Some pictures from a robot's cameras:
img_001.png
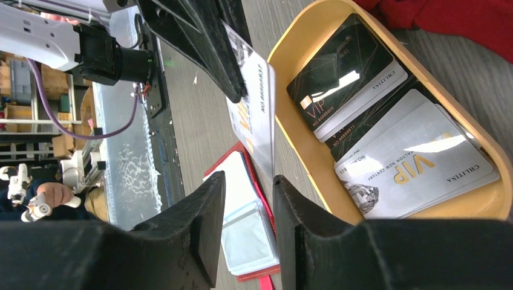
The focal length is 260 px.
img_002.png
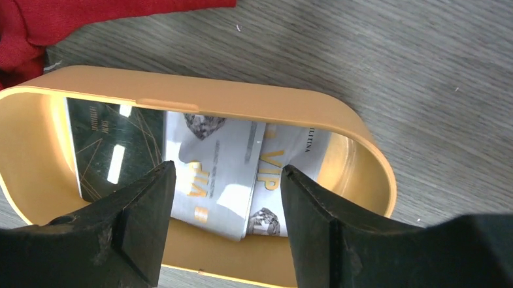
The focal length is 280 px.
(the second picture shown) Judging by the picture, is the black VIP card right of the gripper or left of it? Left.
